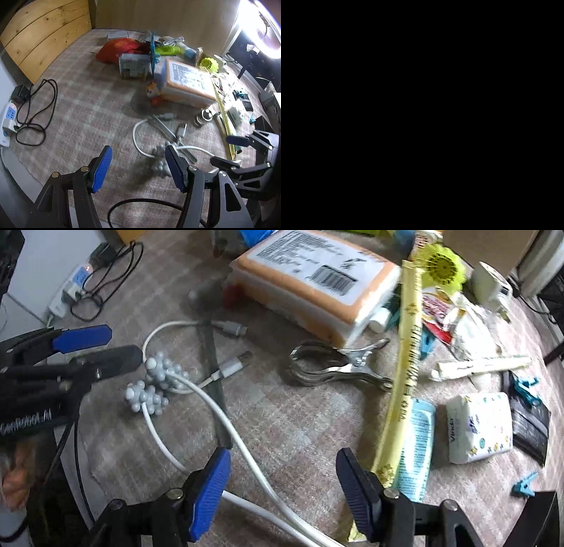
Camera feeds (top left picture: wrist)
estimated depth of the point at [161, 99] ... 7.5 in
closer to camera (the point at [114, 107] vs the bead clusters at [159, 168]) ... the bead clusters at [159, 168]
closer to viewer the point at [177, 169] vs the point at [135, 70] ... the point at [177, 169]
estimated depth of the point at [97, 94] ... 7.7 in
farther from camera (the point at [140, 151] vs the point at [155, 35]) ... the point at [155, 35]
